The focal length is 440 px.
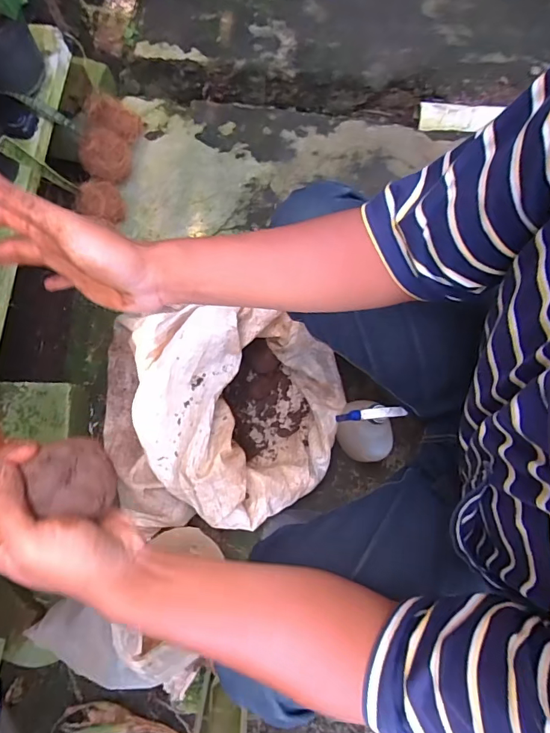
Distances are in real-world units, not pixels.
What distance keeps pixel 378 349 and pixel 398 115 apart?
2.952 ft

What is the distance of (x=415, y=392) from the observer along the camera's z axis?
555 millimetres

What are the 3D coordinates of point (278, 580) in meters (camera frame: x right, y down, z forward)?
(0.003, 0.177, 0.358)

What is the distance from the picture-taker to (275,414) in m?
0.872

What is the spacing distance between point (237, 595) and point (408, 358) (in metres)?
0.335

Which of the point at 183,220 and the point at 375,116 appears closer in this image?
the point at 183,220

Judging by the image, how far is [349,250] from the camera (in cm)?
39.3

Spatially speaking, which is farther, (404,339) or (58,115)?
(58,115)

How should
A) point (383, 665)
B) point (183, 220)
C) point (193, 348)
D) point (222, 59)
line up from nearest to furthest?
point (383, 665) → point (193, 348) → point (183, 220) → point (222, 59)

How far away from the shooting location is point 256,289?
1.269 ft

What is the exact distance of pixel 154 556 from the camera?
1.093 feet

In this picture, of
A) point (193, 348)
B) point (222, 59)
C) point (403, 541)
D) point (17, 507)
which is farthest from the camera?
point (222, 59)

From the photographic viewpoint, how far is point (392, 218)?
37.8 cm

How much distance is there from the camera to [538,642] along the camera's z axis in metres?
0.251

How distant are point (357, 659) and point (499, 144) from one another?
38.5cm

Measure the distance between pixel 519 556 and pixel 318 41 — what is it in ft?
3.974

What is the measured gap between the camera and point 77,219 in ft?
1.015

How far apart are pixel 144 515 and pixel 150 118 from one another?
2.862 ft

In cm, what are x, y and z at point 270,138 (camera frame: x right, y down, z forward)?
(-1.0, -52.5, 101.3)

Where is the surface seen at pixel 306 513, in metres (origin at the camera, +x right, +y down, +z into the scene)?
(0.059, 0.272, 0.804)

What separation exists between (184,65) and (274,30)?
24.0 cm

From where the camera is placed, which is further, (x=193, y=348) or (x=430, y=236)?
(x=193, y=348)

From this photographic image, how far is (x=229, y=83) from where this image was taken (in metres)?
1.090
